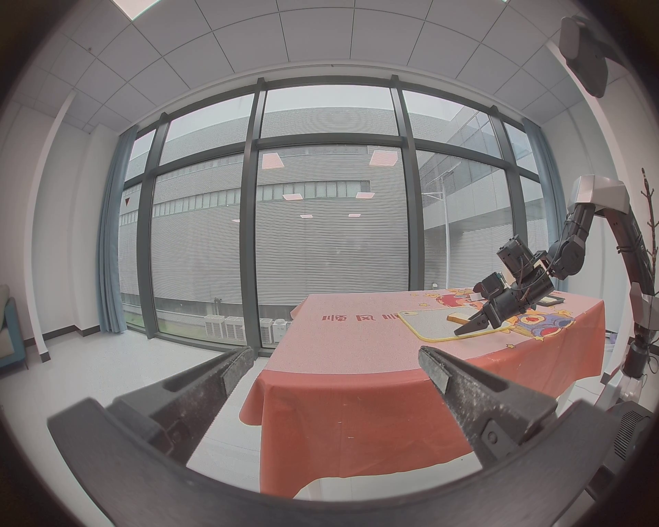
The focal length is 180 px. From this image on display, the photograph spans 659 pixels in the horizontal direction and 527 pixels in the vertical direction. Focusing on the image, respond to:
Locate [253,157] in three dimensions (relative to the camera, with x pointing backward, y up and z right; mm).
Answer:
(-1442, 971, -694)

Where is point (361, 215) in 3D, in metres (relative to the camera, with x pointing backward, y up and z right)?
(-1.542, 0.414, 0.291)

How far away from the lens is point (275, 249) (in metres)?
1.563

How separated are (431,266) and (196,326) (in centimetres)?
243.2

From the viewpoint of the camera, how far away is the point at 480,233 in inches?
58.89

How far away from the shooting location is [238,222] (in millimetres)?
1504

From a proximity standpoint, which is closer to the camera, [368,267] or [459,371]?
[459,371]

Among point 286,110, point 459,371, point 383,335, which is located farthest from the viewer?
point 286,110

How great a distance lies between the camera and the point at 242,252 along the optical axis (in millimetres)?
1422

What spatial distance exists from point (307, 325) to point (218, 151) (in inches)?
73.22

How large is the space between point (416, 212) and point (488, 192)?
3.413 feet

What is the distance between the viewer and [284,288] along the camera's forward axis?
1577mm

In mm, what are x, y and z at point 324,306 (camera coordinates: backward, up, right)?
(-612, -153, -14)

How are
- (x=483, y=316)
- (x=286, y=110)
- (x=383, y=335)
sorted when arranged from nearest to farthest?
(x=483, y=316) → (x=383, y=335) → (x=286, y=110)

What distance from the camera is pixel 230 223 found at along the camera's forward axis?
4.948ft

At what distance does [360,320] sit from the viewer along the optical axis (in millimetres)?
468

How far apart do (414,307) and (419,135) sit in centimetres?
177.9

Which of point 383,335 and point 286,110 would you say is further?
point 286,110

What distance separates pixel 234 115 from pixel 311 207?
1.364 m

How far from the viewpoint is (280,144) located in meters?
1.447

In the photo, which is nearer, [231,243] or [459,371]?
[459,371]

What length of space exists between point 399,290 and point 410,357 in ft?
4.552

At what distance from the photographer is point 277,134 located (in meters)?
1.492
